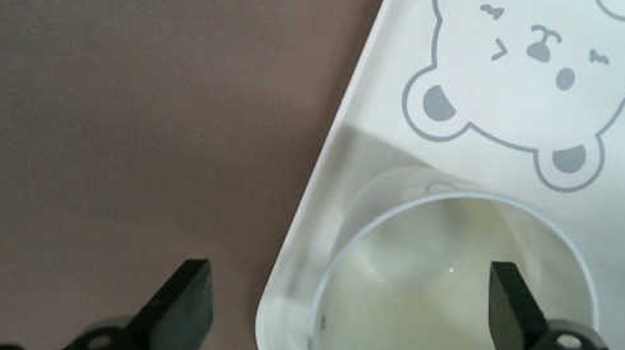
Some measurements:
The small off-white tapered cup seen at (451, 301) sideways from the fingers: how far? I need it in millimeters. right 38
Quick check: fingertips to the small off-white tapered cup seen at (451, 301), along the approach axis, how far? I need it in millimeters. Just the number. 34
